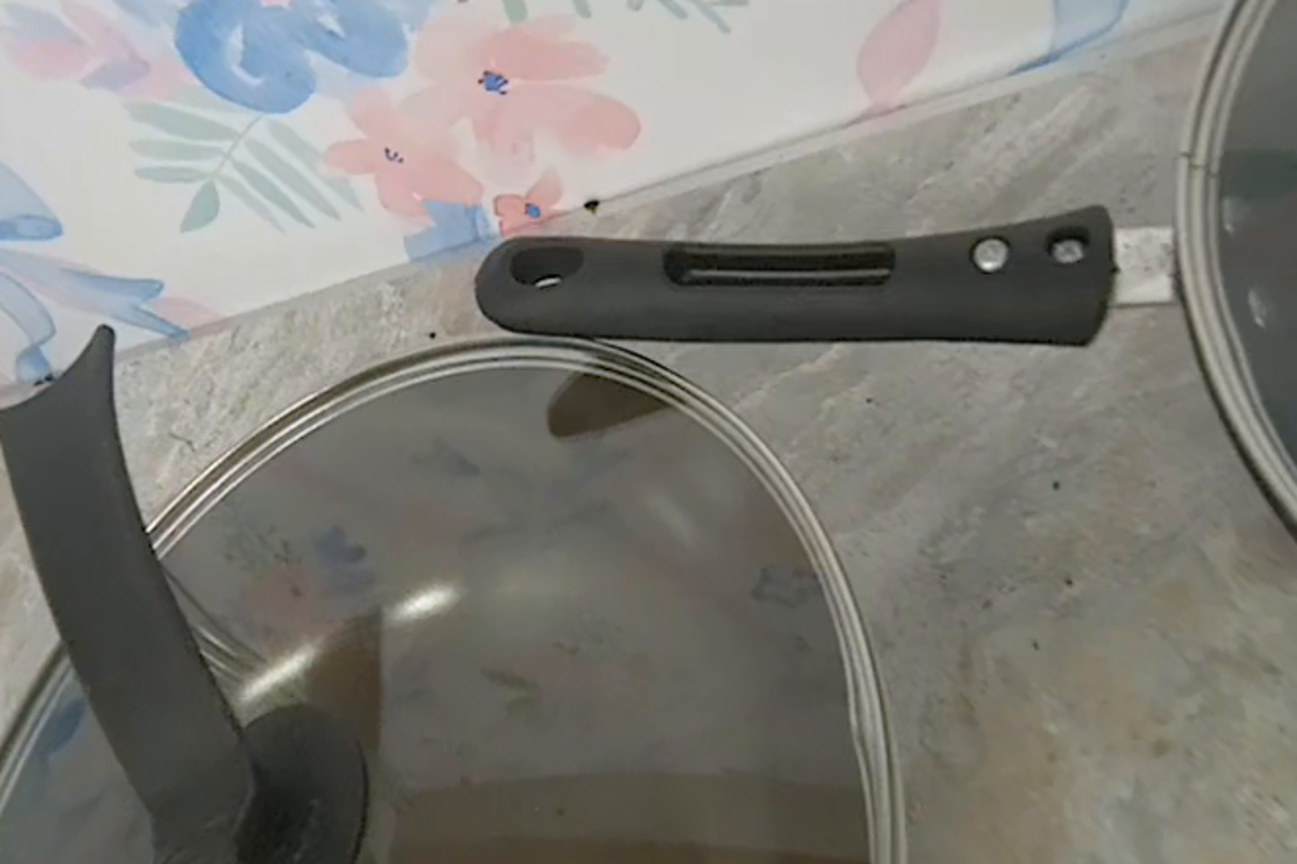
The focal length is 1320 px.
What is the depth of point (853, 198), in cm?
52.5
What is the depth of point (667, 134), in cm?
57.4
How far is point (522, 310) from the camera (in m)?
0.397
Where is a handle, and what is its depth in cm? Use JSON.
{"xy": [1013, 281], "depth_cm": 34.8}
